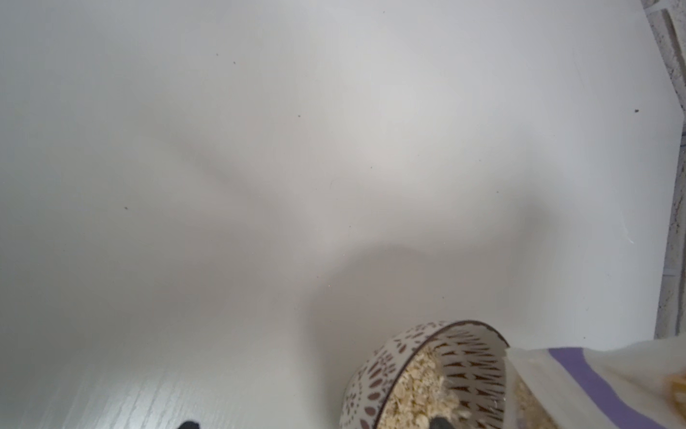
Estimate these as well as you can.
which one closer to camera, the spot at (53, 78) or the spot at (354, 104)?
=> The spot at (53, 78)
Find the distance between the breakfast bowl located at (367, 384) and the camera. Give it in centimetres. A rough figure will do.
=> 13 cm
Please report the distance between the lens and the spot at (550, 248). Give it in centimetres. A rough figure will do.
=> 32 cm
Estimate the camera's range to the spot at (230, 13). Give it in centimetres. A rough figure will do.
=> 15 cm
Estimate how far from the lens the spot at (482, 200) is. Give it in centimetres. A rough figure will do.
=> 25 cm
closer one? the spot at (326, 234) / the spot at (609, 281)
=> The spot at (326, 234)
